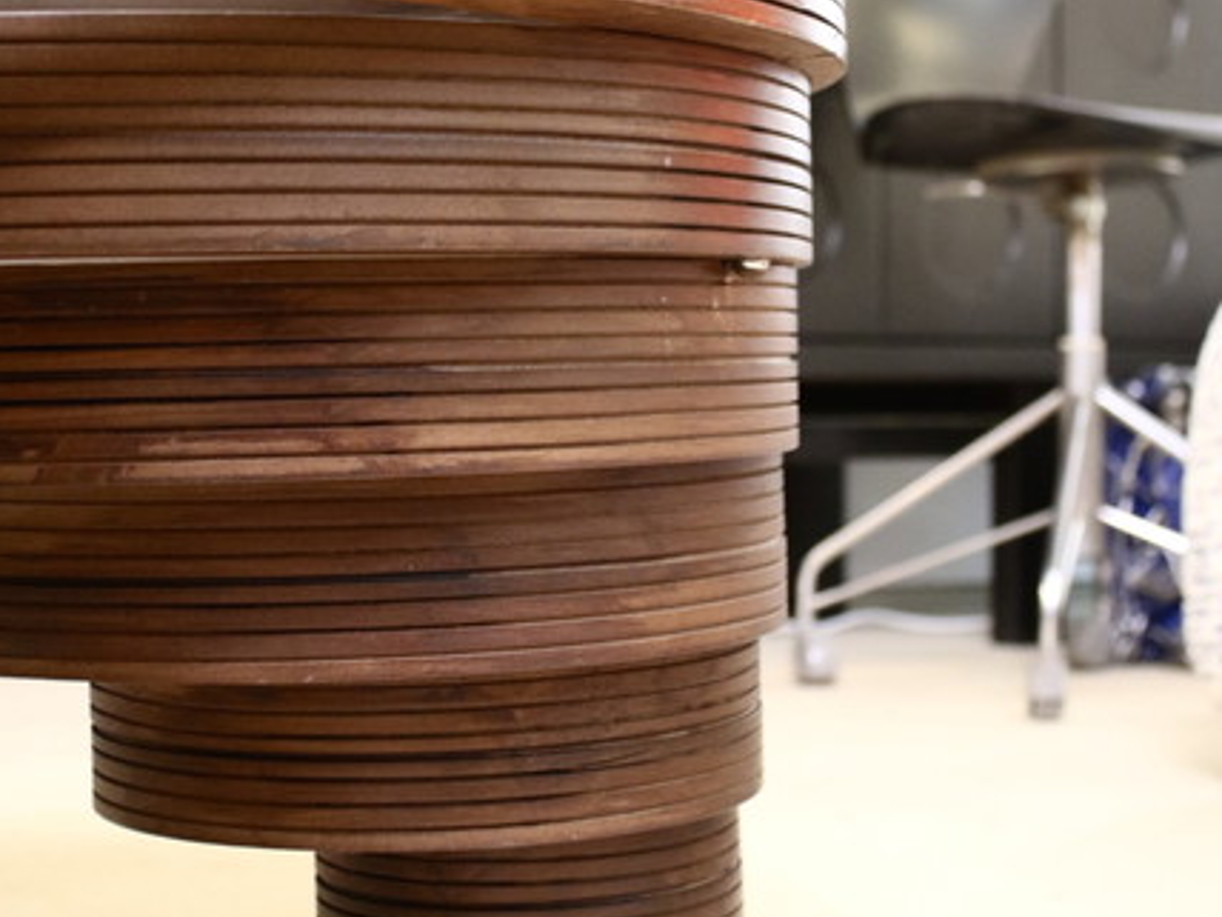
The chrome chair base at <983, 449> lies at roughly 276 cm from the camera.
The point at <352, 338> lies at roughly 152 cm from the camera.
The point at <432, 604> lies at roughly 155 cm from the camera.
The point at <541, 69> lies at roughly 152 cm from the camera.
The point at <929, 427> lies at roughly 300 cm from the camera.
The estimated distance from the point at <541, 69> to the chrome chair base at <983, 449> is 130 cm.
